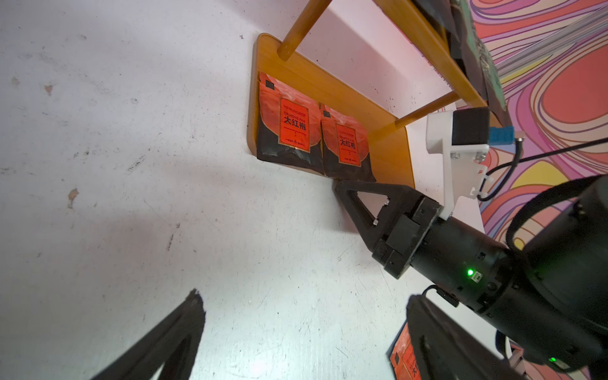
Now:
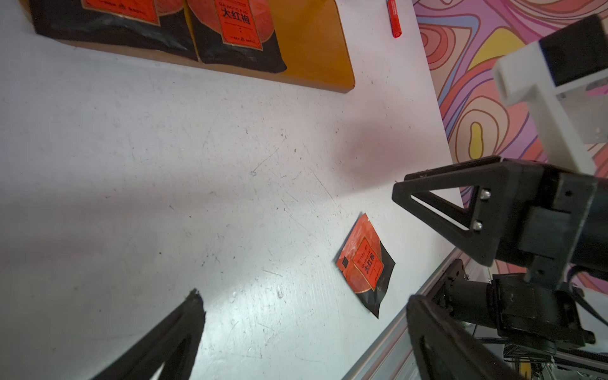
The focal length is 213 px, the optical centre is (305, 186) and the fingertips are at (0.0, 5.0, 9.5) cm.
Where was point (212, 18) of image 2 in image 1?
[334, 146]
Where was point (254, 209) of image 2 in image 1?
[336, 289]
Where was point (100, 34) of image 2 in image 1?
[282, 157]
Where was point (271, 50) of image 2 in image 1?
[365, 166]
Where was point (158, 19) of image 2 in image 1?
[309, 149]
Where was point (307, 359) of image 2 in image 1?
out of view
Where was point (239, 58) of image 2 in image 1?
[346, 172]
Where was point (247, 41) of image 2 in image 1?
[352, 161]
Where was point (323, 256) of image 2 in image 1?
[379, 347]
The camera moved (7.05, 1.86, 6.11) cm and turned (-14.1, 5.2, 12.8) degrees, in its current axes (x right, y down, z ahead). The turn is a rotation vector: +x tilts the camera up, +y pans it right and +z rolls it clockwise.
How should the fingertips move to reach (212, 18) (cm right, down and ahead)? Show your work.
In image 1: (334, 146)
Lens distortion: small
Without the rotation = (334, 146) rotated by (14.1, -5.2, -12.8) degrees = (300, 85)
Shift in x = 300 - 212 = 88 px
Pixels from centre = 300 - 305 = -5 px
Depth = (focal length × move right - pixels from centre × move ahead) / shift = (213 × 7.05 - (-5) × 6.11) / 88 = (1501.65 - (-30.55)) / 88 = 1532.2 / 88 = 17.4 cm
Right of the camera ≈ -7.6 cm
Down from the camera ≈ -12.9 cm
From the fingertips = (right, down, depth) - fingertips = (-7.6, -12.9, 17.4) - (0.0, 5.0, 9.5) = (-7.6, -17.9, 7.9) cm
Between the fingers? no
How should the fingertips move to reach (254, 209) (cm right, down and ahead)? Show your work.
In image 1: (336, 289)
Lens distortion: small
Without the rotation = (336, 289) rotated by (14.1, -5.2, -12.8) degrees = (329, 223)
Shift in x = 329 - 254 = 75 px
Pixels from centre = 329 - 305 = 24 px
Depth = (focal length × move right - pixels from centre × move ahead) / shift = (213 × 7.05 - 24 × 6.11) / 75 = (1501.65 - 146.64) / 75 = 1355.01 / 75 = 18.1 cm
Right of the camera = (x - centre x) × depth / focal length = (254 - 305) × 18.1 / 213 = -4.3 cm
Down from the camera = (y - centre y) × depth / focal length = (209 - 186) × 18.1 / 213 = 2.0 cm
From the fingertips = (right, down, depth) - fingertips = (-4.3, 2.0, 18.1) - (0.0, 5.0, 9.5) = (-4.3, -3.0, 8.6) cm
Between the fingers? no
